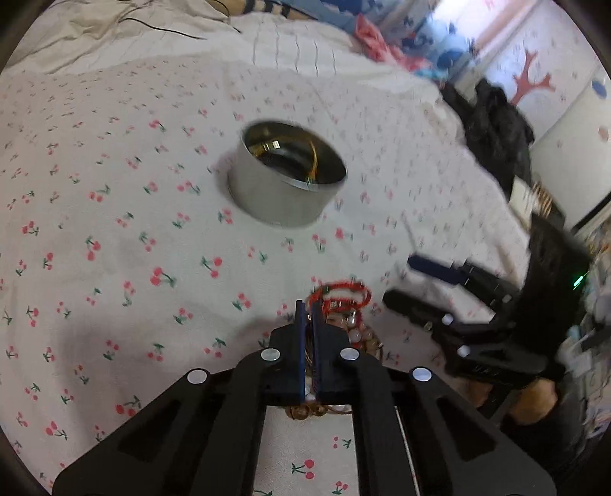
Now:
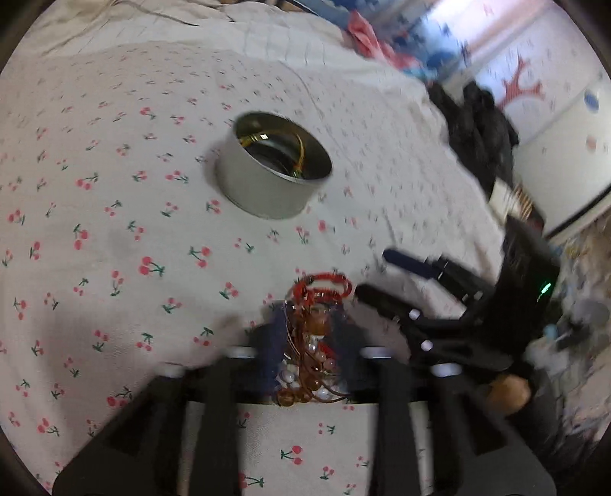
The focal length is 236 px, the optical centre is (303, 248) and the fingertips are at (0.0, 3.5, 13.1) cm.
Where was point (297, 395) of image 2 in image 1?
[311, 408]
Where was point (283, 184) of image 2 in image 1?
[297, 192]
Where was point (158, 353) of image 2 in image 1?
[169, 363]
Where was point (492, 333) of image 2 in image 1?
[525, 336]
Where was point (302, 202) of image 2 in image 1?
[317, 209]
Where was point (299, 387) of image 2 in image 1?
[314, 399]
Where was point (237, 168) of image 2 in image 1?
[250, 177]
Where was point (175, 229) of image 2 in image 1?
[187, 239]
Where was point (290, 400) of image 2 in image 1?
[304, 413]
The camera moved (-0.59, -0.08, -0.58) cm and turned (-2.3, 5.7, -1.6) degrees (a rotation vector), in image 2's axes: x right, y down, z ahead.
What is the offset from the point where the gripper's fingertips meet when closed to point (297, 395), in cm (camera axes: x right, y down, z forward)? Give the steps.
In image 1: (311, 408)
Lens distortion: too large to triangulate
Depth ~ 13.6 cm
Right of the camera ~ -0.4 cm
Down from the camera ~ 9.8 cm
Offset = (right, down, depth) - fingertips = (-0.4, 9.8, 13.6) - (0.0, 3.5, 13.1) = (-0.4, 6.3, 0.5) cm
Between the fingers? no
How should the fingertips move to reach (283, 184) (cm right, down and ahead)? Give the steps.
In image 1: (297, 192)
Lens distortion: small
Without the rotation = (297, 192) rotated by (2.3, -5.7, 1.6) degrees = (275, 181)
Parallax in x = 275 - 283 = -8 px, too small to triangulate
Depth ~ 17.0 cm
Right of the camera ~ -1.5 cm
Down from the camera ~ -4.8 cm
Offset = (right, down, depth) - fingertips = (-1.5, -4.8, 17.0) - (0.0, 3.5, 13.1) = (-1.5, -8.3, 3.9) cm
Between the fingers? no
